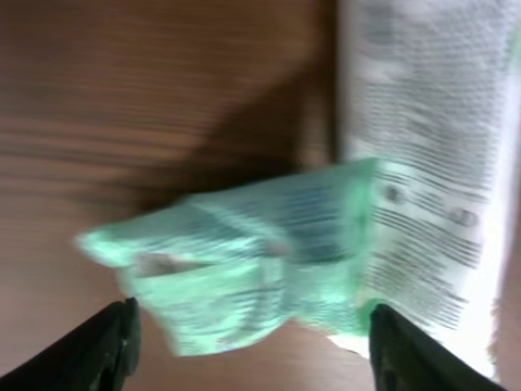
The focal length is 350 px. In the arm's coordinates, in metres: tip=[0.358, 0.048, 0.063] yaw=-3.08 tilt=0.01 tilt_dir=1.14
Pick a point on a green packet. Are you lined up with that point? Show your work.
Green packet: pixel (238, 261)
Spot straight below the gripper: (246, 243)
Offset right in the image ~ -0.002 m
Offset up in the image ~ -0.008 m
Image right, in the arm's axes = (cos(yaw), sin(yaw)) = (cos(-3.08), sin(-3.08)) = (-0.998, -0.062)
Image up, in the arm's axes = (-sin(yaw), cos(yaw)) = (0.062, -0.998)
Move = offset right * image right + offset up * image up = -0.002 * (-0.998, -0.062) + (-0.008) * (0.062, -0.998) = (0.002, 0.008) m
Goal = tip + move = (0.358, 0.048) + (0.002, 0.008) = (0.360, 0.056) m
Distance to move = sqrt(0.002**2 + 0.008**2) = 0.008 m
Lined up (within 0.02 m)? 0.008 < 0.02, so yes
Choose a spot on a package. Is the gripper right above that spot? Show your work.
Package: pixel (440, 60)
Spot straight below the gripper: (246, 243)
Offset right in the image ~ 0.050 m
Offset up in the image ~ 0.065 m
Image right, in the arm's axes = (cos(yaw), sin(yaw)) = (cos(-3.08), sin(-3.08)) = (-0.998, -0.062)
Image up, in the arm's axes = (-sin(yaw), cos(yaw)) = (0.062, -0.998)
Move = offset right * image right + offset up * image up = 0.050 * (-0.998, -0.062) + 0.065 * (0.062, -0.998) = (-0.046, -0.068) m
Goal = tip + move = (0.358, 0.048) + (-0.046, -0.068) = (0.312, -0.020) m
Distance to move = sqrt((-0.046)**2 + (-0.068)**2) = 0.082 m
Lined up (within 0.02 m)? 0.082 >= 0.02, so no
